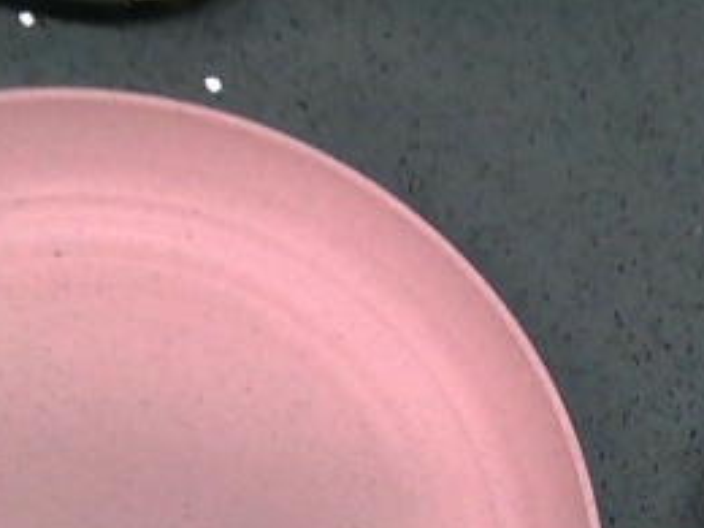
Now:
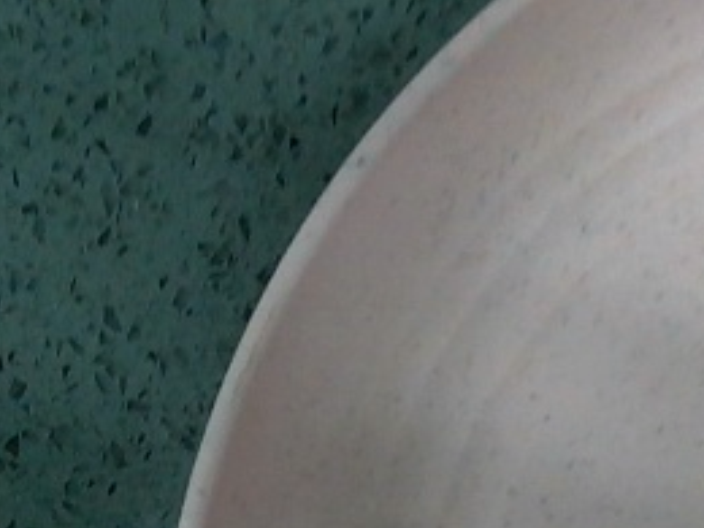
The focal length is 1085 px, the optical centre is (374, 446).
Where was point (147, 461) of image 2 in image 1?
out of view
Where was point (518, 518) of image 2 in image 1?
out of view
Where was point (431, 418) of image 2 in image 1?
out of view
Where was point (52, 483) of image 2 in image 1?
out of view
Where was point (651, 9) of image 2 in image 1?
out of view
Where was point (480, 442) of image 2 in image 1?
out of view
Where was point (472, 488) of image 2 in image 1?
out of view
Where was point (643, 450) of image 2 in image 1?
out of view
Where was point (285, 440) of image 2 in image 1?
out of view
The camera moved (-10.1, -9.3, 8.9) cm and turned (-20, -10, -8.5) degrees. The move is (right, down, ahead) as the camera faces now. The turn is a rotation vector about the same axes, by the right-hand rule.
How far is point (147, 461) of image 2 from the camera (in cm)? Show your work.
Match in image 1: out of view, so can't triangulate
Depth ≈ 14.5 cm
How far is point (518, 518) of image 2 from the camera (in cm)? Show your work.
Match in image 1: out of view, so can't triangulate
Depth ≈ 14.4 cm
